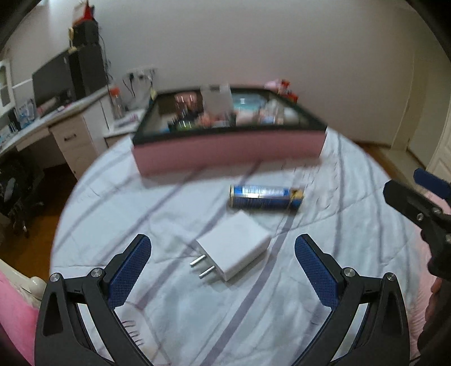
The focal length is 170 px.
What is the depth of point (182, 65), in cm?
101.7
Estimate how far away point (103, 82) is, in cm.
87.0
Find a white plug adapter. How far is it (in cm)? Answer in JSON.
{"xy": [235, 250], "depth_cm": 12.2}
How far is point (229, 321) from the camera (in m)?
0.10
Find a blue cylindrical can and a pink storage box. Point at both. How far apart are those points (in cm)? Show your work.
Blue cylindrical can: pixel (266, 196), depth ≈ 16.7 cm
Pink storage box: pixel (230, 151), depth ≈ 21.6 cm
Gap across the image ≈ 6.4 cm
Depth gap = 21.6 - 16.7 = 4.9 cm
Distance = sqrt(gap across the image^2 + depth gap^2) = sqrt(6.4^2 + 4.9^2) = 8.1 cm
